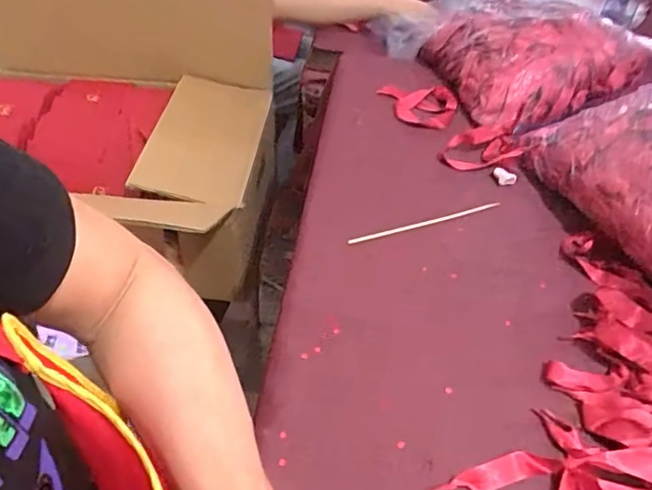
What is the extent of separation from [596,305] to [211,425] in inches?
17.09

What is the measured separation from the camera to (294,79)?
147.0cm

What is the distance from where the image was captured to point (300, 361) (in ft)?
1.640

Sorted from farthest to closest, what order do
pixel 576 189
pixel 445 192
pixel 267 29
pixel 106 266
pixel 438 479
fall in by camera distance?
pixel 267 29, pixel 445 192, pixel 576 189, pixel 438 479, pixel 106 266

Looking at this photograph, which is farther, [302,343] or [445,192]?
[445,192]

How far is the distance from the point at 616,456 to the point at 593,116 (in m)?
0.411

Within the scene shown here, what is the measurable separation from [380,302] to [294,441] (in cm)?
16.6

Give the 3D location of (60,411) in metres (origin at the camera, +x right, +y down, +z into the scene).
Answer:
(-0.093, 0.059, 0.194)

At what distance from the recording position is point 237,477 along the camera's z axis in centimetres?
25.2

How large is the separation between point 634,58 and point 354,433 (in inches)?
27.32

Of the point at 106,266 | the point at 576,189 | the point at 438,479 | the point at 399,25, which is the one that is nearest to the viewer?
the point at 106,266

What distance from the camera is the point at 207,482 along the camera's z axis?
245 mm

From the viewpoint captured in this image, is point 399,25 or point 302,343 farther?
point 399,25

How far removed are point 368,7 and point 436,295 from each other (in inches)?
29.68

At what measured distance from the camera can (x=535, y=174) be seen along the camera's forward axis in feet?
2.217

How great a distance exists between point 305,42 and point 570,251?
1188 millimetres

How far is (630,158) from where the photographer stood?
58.7 cm

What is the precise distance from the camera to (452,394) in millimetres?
488

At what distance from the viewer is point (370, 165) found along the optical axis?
0.719 metres

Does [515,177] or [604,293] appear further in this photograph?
[515,177]

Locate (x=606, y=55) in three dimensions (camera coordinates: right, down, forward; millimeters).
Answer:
(402, -271, 794)

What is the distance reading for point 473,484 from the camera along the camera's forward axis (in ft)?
1.406

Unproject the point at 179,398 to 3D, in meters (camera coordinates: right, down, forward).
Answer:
(-0.071, 0.074, 0.267)
